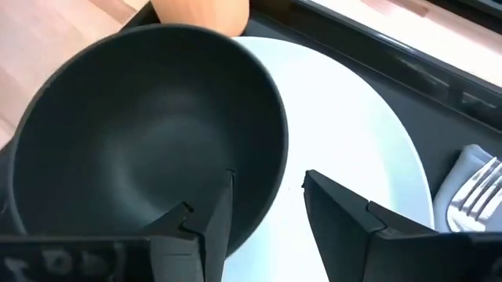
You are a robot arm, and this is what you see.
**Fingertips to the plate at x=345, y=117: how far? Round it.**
0.13 meters.

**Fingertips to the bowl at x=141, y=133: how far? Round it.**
0.12 meters.

